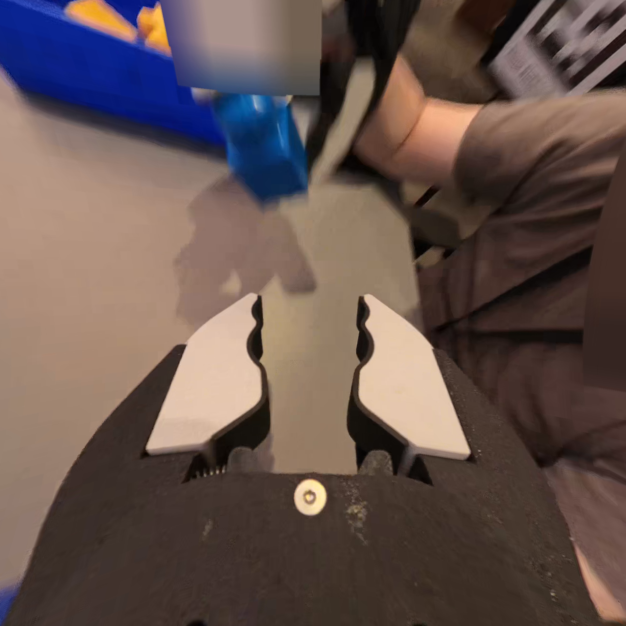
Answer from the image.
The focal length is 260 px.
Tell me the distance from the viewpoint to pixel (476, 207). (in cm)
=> about 167.0 centimeters
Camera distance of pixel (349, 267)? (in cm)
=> about 37.5 centimeters
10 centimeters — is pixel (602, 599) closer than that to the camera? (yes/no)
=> no
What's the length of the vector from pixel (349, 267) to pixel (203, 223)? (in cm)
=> about 19.9 centimeters
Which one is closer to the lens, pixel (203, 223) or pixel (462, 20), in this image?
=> pixel (203, 223)
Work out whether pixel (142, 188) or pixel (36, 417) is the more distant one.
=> pixel (142, 188)
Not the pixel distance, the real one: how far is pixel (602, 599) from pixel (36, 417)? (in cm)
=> about 48.0 centimeters
